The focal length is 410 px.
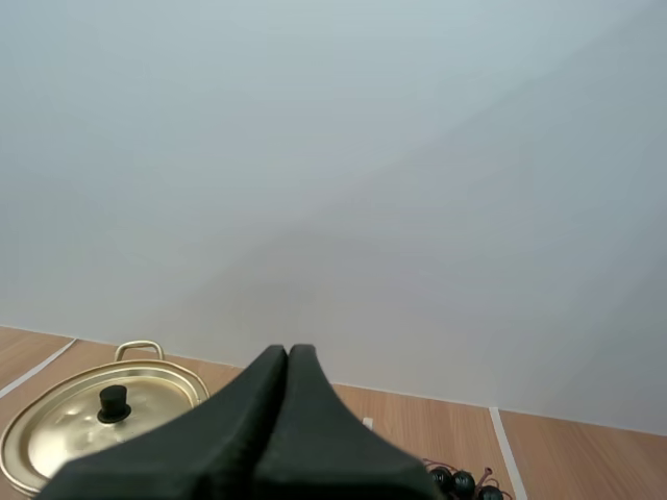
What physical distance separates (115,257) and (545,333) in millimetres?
576

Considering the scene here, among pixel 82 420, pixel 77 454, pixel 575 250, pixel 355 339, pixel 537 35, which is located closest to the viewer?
pixel 77 454

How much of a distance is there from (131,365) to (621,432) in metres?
0.61

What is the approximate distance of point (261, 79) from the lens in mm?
449

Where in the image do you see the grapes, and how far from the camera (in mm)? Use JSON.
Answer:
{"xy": [463, 481], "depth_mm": 353}

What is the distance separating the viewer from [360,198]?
477mm

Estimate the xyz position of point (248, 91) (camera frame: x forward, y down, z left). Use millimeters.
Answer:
(455, -185, 99)

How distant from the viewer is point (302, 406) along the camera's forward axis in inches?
3.03

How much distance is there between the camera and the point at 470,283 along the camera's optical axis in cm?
49.0

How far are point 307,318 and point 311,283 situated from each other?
0.05 meters

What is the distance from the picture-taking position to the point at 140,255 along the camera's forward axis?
0.55 metres

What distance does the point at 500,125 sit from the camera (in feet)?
1.41

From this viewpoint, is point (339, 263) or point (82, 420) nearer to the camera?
point (82, 420)

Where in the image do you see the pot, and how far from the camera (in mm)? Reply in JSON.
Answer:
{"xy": [63, 433], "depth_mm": 351}

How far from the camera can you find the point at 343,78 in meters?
0.44

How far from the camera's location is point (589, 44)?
394 mm

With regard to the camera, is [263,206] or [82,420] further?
[263,206]

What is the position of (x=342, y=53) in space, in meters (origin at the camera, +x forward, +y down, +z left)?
(0.427, -0.214, -0.007)

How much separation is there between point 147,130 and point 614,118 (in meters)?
0.52
